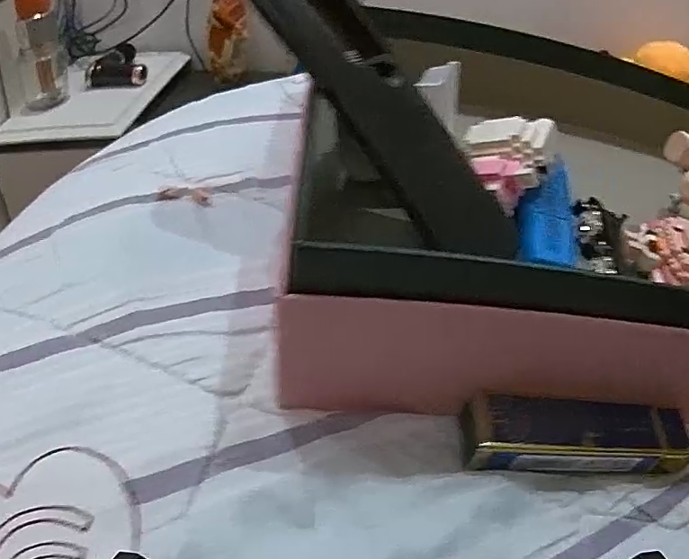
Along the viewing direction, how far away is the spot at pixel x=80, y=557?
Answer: About 4.6 in
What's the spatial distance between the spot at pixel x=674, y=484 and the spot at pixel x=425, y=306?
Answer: About 4.2 in
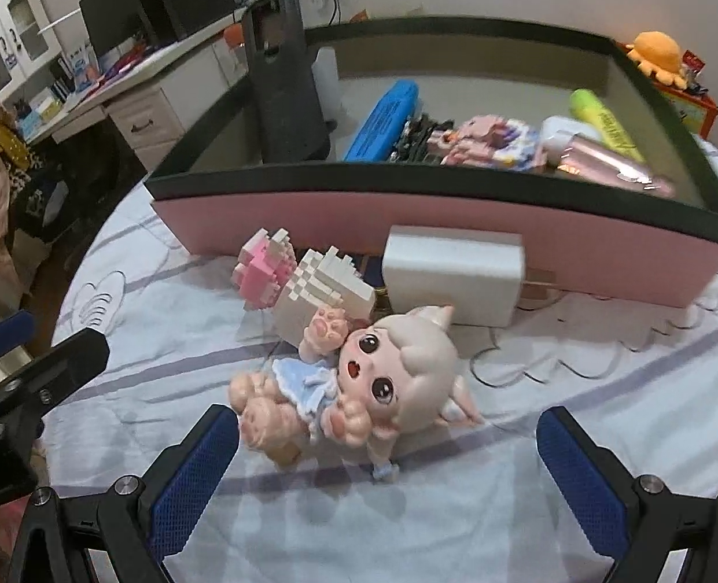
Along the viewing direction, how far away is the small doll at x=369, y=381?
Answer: About 4.1 in
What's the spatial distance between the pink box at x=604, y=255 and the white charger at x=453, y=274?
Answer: About 2.5 in
